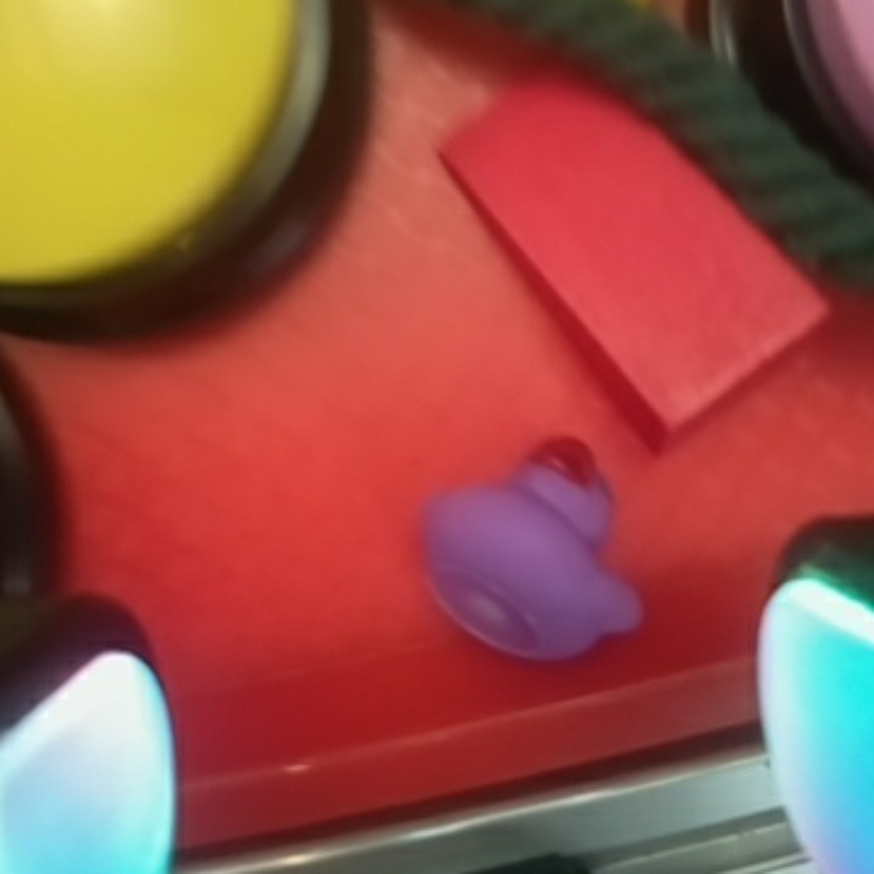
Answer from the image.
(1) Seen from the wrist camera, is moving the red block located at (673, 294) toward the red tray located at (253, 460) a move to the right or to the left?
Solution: Left
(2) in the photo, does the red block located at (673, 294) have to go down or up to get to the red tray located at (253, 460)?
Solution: Down
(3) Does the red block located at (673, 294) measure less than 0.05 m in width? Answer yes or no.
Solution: Yes
